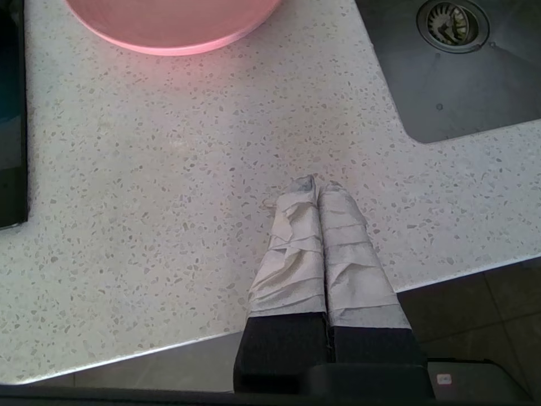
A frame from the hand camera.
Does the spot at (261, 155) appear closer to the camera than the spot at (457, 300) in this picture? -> Yes.
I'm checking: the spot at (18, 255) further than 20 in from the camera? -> No.
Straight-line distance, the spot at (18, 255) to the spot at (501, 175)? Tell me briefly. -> Somewhere around 14 in.
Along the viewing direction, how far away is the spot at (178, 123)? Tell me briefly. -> 11 in, roughly.
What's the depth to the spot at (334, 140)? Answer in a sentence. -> Its depth is about 11 in.
